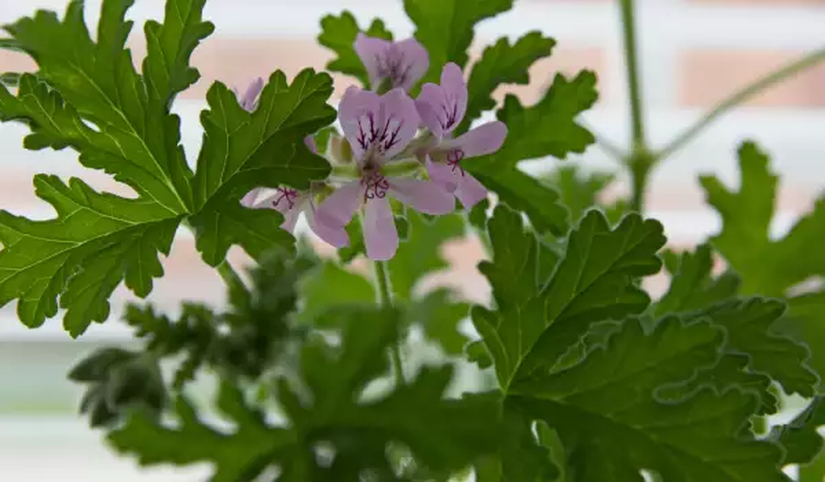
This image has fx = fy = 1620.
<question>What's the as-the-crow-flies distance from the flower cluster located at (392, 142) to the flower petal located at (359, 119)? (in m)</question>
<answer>The distance is about 0.009 metres.</answer>
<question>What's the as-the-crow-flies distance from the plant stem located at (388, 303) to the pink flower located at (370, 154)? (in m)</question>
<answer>The distance is about 0.032 metres.</answer>
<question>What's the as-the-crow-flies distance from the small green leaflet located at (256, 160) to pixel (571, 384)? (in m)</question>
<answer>The distance is about 0.064 metres.</answer>
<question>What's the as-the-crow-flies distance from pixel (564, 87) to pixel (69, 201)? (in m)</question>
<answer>The distance is about 0.094 metres.</answer>
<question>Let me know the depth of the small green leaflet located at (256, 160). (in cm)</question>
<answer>Estimated at 26.9 centimetres.</answer>
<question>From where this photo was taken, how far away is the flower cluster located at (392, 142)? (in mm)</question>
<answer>It's 267 millimetres away.</answer>
